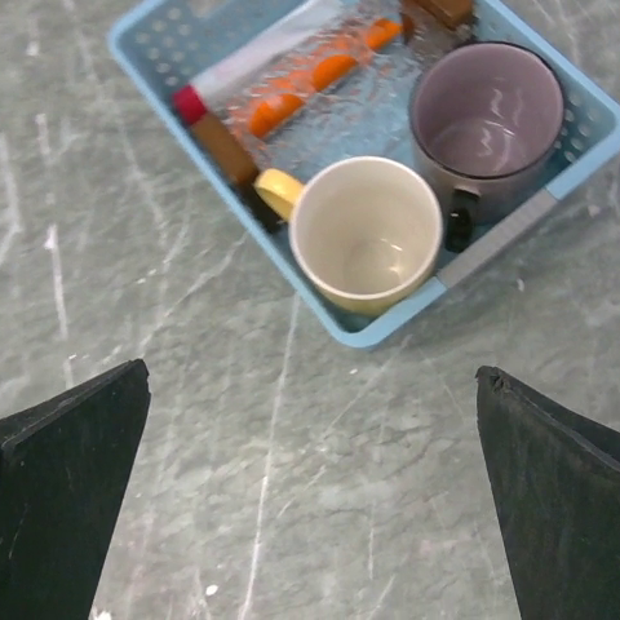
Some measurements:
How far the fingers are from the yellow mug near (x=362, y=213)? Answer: Roughly 8.2 inches.
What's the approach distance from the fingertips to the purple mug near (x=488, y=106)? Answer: Roughly 10.4 inches.
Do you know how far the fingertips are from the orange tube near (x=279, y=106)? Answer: Roughly 10.9 inches.
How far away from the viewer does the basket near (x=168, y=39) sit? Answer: Roughly 16.3 inches.
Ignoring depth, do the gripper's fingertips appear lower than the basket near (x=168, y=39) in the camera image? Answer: Yes.
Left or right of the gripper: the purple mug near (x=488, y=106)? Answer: Right.
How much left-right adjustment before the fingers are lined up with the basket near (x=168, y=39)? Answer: Left 4.5 inches.
